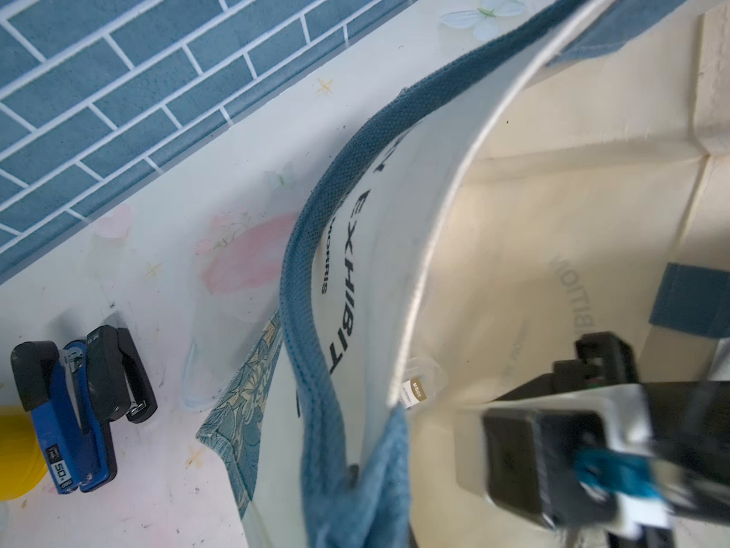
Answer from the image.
[request] the depth at the point at (729, 211)?
1: 7 inches 2: 12 inches
[reply] 1: 7 inches
[request] Measure how far the point at (96, 330) and the point at (89, 309) are from each other.
1: 2 inches 2: 3 inches
[reply] 2: 3 inches
[request] What's the spatial distance between the point at (237, 35) and the point at (729, 211)?
1: 36 inches 2: 64 inches 3: 115 inches 4: 20 inches
[reply] 4: 20 inches
[request] Next, the distance between the point at (321, 23) and the point at (176, 253).
1: 7 inches 2: 30 inches 3: 15 inches 4: 3 inches
[reply] 3: 15 inches
[request] From this vantage point, how far off is the point at (263, 252)?
1: 15 inches 2: 25 inches
[reply] 1: 15 inches
[request] What distance is the point at (96, 330) from the camera at?
1: 13 inches 2: 7 inches 3: 27 inches 4: 3 inches
[reply] 1: 13 inches
[request] How much distance separates the camera from the point at (176, 253)?
1: 26 inches 2: 16 inches 3: 9 inches
[reply] 2: 16 inches
